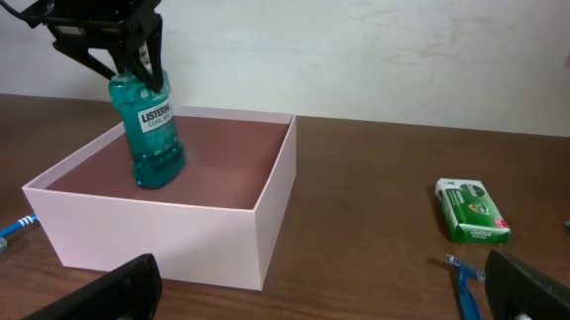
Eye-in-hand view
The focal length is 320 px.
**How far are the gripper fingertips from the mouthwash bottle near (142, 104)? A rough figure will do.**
0.32 metres.

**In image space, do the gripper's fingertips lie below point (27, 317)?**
No.

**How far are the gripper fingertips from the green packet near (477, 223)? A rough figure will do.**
0.30 metres.

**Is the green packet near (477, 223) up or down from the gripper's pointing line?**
Down.

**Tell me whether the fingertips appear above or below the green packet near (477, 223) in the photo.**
Below.

